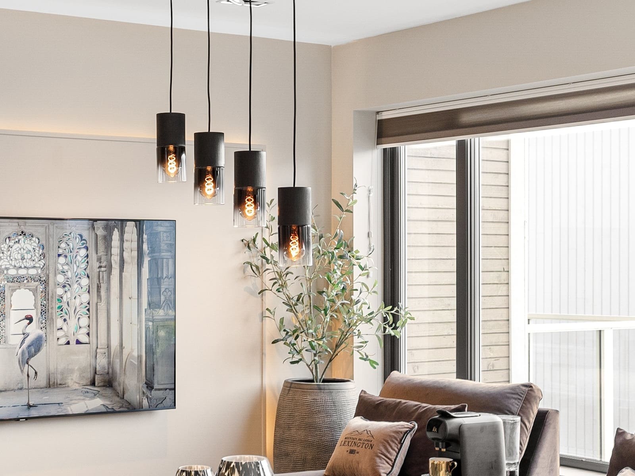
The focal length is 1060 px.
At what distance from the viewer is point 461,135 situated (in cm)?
522

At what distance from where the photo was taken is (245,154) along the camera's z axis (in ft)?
10.8

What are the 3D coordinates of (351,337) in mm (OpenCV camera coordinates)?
(170, 502, 5368)

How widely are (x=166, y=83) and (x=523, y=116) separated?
169cm

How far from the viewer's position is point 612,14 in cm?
442

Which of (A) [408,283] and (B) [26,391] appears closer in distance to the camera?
(B) [26,391]

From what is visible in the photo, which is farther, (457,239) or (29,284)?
(457,239)

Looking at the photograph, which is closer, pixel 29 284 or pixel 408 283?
pixel 29 284

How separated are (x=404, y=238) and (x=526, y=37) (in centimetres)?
133

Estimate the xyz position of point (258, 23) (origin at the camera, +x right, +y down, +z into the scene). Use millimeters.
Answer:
(-291, -1052, 5195)

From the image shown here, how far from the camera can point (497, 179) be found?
540cm

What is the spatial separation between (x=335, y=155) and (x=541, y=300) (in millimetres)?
1302

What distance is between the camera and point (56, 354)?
4.74 m

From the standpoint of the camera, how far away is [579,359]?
16.5ft

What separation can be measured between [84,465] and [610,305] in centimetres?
252

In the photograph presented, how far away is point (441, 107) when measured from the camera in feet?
17.3

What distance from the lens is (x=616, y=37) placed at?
4.41 meters

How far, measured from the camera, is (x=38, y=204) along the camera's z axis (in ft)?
15.6

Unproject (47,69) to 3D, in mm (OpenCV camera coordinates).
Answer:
(-1243, -779, 4832)

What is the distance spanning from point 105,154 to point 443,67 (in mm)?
1657

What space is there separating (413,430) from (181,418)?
1.48 metres
